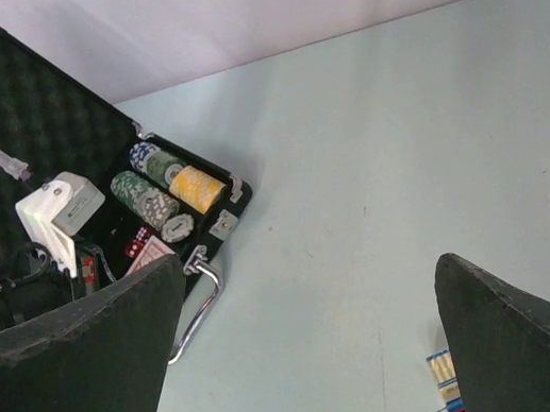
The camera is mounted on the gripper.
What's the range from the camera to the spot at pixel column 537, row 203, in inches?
13.3
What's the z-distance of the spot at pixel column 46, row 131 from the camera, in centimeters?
56.8
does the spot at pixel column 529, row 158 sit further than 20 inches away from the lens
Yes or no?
No
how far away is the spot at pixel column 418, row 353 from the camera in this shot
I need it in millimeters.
341
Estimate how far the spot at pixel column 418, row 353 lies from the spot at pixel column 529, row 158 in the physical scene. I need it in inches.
7.1
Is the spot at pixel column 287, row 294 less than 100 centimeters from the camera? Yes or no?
Yes
